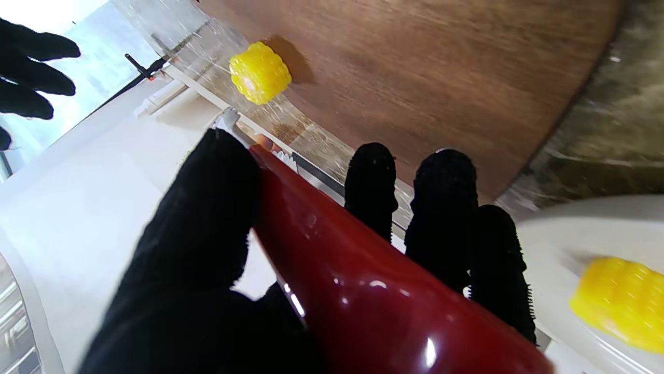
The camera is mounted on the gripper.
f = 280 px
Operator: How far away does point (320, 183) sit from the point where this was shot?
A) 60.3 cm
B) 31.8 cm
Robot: A
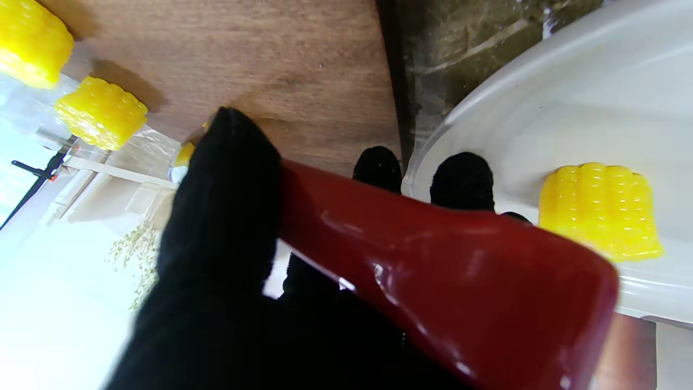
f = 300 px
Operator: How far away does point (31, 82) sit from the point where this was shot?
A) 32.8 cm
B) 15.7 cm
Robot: B
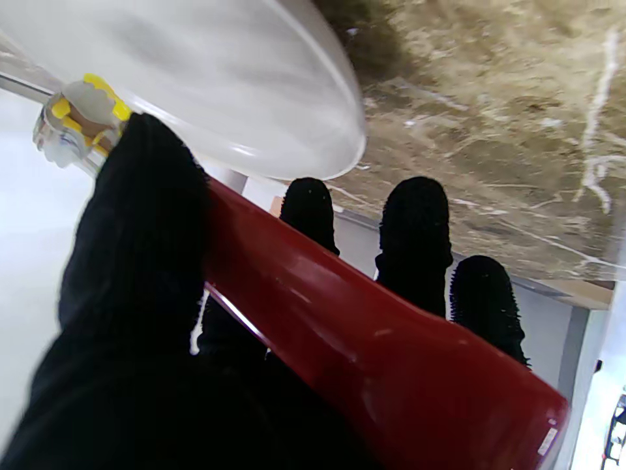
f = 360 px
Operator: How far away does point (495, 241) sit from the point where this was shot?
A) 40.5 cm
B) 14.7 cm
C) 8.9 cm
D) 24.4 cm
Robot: A
